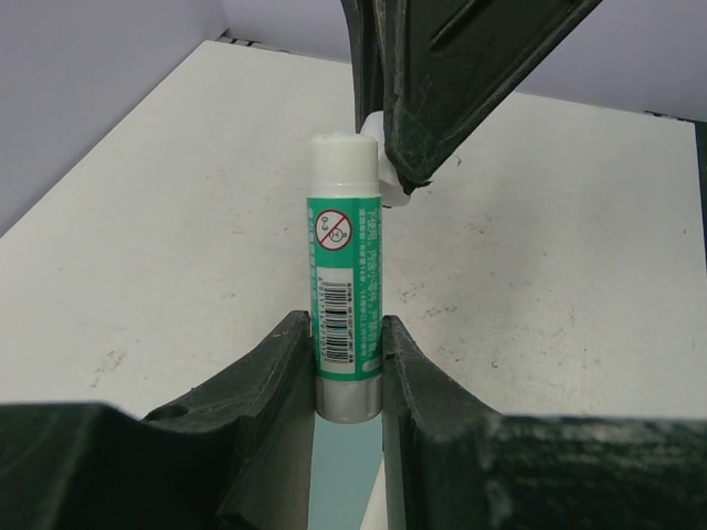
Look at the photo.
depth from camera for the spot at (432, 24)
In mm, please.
125 mm
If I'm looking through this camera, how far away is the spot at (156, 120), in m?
0.630 m
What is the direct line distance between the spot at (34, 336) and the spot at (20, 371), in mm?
35 mm
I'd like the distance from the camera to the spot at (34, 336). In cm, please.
44.1 cm
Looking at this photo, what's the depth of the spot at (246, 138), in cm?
60.0 cm
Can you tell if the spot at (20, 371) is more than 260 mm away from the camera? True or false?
True
